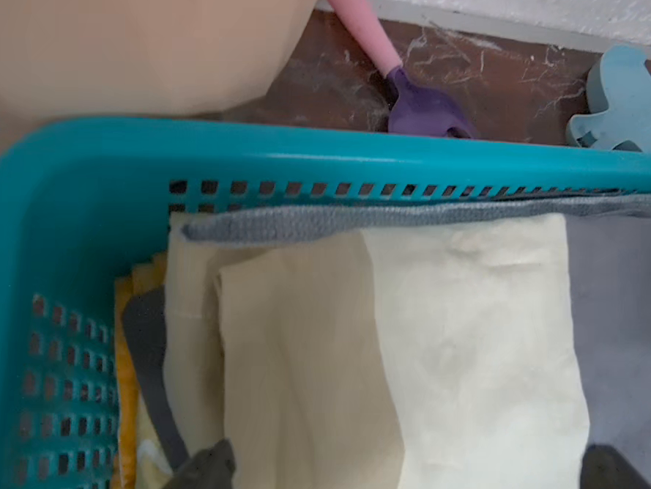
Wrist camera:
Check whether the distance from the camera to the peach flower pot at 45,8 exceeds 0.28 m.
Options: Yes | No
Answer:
No
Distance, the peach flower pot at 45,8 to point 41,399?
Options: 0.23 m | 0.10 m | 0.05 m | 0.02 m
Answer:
0.10 m
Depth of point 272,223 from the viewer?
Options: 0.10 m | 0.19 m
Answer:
0.19 m
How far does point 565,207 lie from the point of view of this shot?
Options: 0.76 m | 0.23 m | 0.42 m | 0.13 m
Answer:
0.23 m
